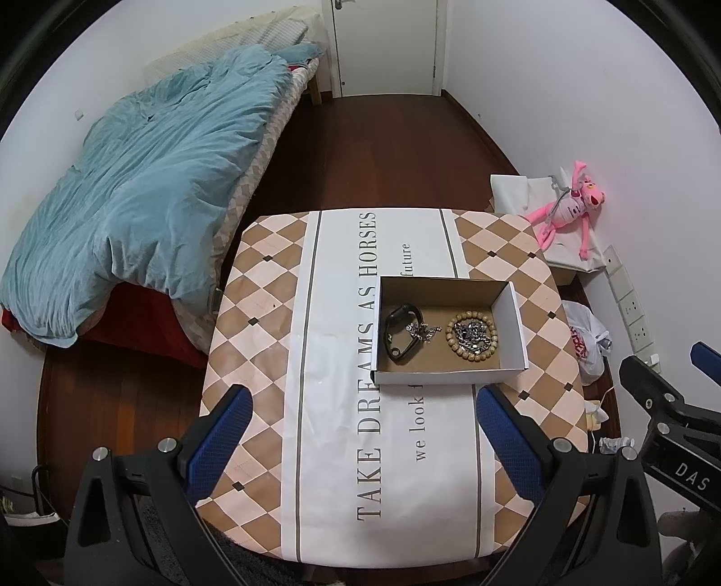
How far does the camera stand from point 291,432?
1.042 feet

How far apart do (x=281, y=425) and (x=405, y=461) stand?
6.38 inches

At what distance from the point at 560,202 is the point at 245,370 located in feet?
3.34

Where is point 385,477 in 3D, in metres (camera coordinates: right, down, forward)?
(0.027, 0.205, 0.287)

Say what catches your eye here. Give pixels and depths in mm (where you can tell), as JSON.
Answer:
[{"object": "wooden bead bracelet", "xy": [472, 337]}, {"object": "blue duvet", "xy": [149, 180], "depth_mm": 361}, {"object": "black watch", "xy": [399, 334], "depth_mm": 374}, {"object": "white cardboard box", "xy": [514, 325], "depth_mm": 307}, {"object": "thin silver chain", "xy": [424, 332]}, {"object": "checked tablecloth", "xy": [271, 316], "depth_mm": 397}]

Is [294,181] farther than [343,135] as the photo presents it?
No

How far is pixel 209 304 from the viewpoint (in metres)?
0.46

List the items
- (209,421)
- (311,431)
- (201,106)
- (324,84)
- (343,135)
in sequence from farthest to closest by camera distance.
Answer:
(324,84) → (343,135) → (201,106) → (311,431) → (209,421)

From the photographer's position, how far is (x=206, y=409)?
1.084 feet

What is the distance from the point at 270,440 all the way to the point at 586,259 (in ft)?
3.36

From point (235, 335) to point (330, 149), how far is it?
1.39 meters

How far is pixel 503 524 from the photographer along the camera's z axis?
0.780 feet

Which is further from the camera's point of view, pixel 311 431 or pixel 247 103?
pixel 247 103

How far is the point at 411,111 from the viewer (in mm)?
1663

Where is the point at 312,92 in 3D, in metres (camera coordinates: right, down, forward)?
(-0.401, -1.708, 1.692)

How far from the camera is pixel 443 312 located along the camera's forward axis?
0.39m

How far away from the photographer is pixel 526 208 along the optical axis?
84.5cm

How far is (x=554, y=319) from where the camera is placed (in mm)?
369
